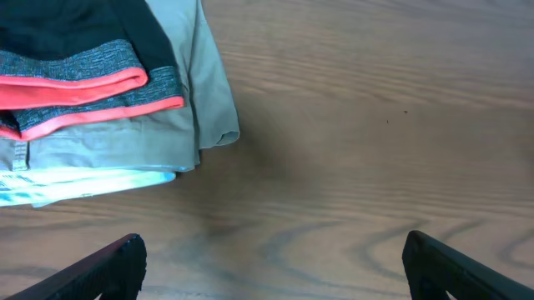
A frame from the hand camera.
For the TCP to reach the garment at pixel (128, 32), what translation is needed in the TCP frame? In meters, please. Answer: Left: 0.152 meters / up: 0.059 meters / forward: 0.247 meters
